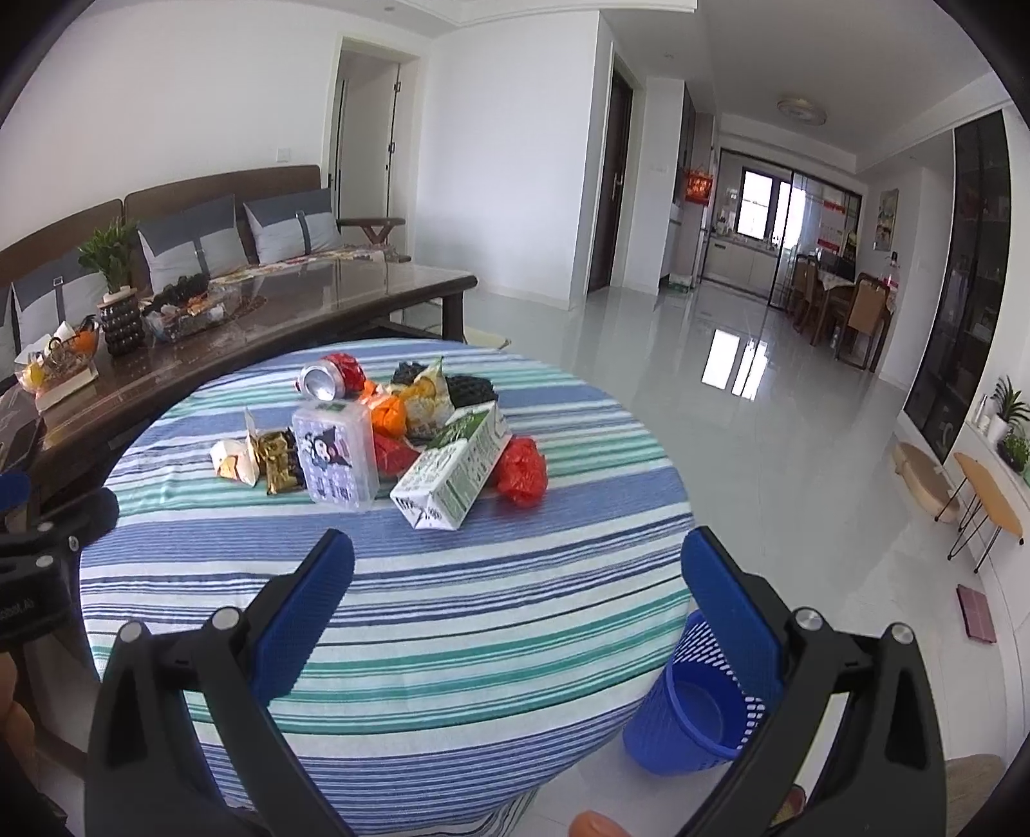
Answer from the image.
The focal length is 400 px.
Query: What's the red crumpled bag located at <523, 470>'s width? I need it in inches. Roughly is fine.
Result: Maybe 2 inches.
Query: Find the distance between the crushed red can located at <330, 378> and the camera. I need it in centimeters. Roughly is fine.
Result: Somewhere near 43 centimeters.
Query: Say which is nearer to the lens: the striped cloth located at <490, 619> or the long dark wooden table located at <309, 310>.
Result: The striped cloth sits closer.
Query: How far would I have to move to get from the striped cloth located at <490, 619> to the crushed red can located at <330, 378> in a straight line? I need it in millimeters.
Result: Estimated: 334 millimeters.
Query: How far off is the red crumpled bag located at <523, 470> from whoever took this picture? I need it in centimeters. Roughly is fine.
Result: Roughly 33 centimeters from the viewpoint.
